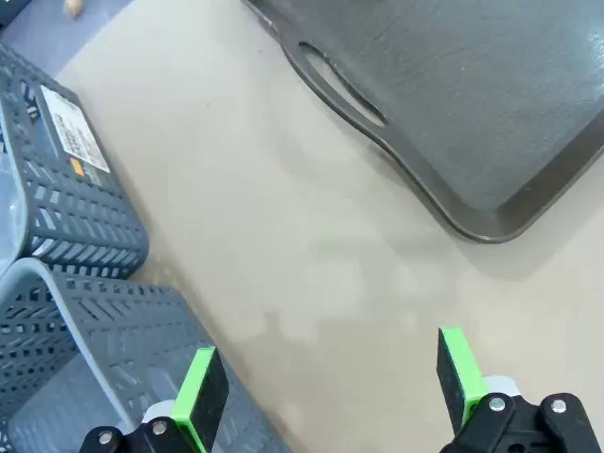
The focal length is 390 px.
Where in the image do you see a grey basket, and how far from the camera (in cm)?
(76, 205), 20.4 cm

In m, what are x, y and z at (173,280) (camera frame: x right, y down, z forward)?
(-0.093, 0.039, 0.270)

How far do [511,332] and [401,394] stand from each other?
0.08 meters

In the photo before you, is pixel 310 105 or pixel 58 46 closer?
pixel 310 105

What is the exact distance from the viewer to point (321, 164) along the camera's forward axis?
0.844 feet

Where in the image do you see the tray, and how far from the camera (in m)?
(484, 95), 0.235 m

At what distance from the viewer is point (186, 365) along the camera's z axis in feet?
0.67

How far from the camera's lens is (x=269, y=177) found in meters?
0.26

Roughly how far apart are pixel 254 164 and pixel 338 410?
176 millimetres

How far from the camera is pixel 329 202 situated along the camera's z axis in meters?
0.25

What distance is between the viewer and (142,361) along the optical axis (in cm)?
16.7

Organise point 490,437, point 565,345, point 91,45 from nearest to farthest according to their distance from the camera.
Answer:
point 490,437 → point 565,345 → point 91,45

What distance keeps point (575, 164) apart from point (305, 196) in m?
0.18

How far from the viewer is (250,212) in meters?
0.26

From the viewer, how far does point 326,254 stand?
0.25 meters

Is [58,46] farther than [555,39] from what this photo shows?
Yes

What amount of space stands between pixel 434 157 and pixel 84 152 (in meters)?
0.25

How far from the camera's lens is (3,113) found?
16.8 centimetres

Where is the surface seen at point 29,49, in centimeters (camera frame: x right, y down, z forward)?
(-152.4, -101.6, 165.6)
